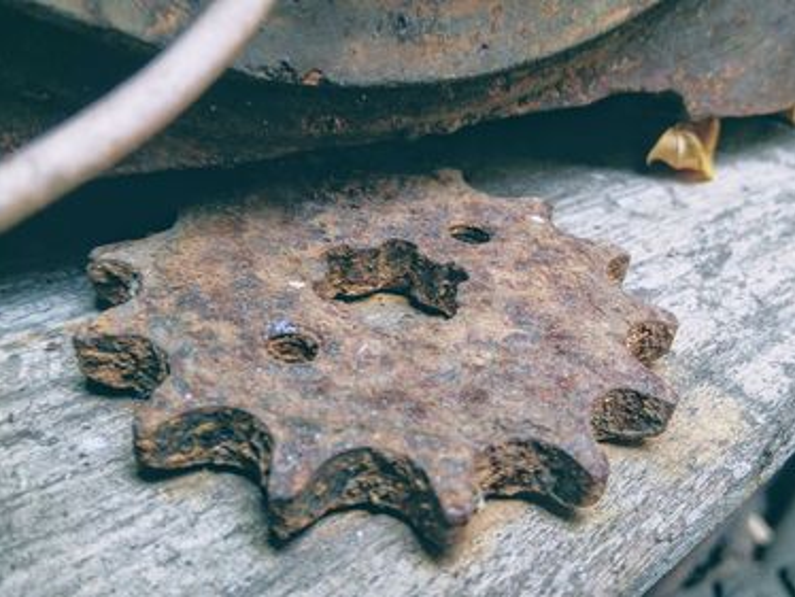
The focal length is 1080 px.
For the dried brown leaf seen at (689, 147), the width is 1.2 cm.
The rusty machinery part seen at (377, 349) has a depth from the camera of 11.8 cm.
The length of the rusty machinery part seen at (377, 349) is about 6.4 cm.
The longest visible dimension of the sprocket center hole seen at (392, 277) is 1.8 cm.
